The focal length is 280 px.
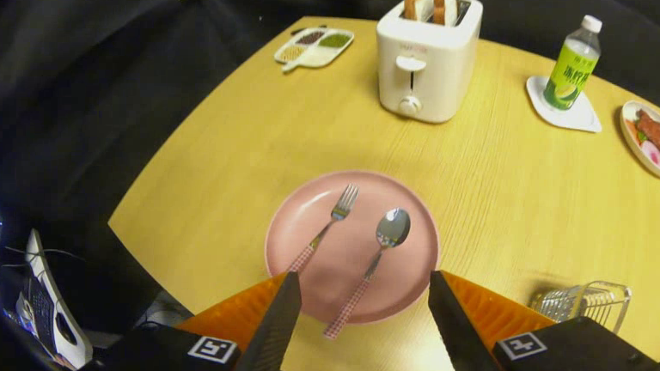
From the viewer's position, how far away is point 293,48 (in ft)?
1.95

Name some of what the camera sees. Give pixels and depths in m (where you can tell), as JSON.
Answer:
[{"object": "holder", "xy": [583, 299]}, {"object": "table", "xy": [515, 210], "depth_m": 0.299}, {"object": "plate", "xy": [403, 279], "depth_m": 0.289}, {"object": "fork", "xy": [324, 231], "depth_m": 0.338}]

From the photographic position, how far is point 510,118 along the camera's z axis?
37.2cm

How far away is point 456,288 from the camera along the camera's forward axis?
11.7 cm

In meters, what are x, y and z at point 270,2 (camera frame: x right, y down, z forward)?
(-0.220, -0.672, 0.716)

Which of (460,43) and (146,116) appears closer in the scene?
(460,43)

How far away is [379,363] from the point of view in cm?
25.1

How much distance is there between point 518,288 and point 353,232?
0.22 meters

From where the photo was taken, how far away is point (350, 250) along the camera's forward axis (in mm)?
326

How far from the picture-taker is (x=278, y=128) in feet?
1.54

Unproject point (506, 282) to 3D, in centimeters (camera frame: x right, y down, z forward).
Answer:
(19.7, 13.2, 26.0)

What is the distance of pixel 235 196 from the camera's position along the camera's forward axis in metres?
0.41

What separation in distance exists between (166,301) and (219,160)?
47.02 inches

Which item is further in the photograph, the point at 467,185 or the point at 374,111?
the point at 374,111

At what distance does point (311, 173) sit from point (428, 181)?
164mm

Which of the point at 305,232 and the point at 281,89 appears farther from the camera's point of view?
the point at 281,89

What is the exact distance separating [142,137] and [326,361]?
2.778 feet

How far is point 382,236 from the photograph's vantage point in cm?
32.4
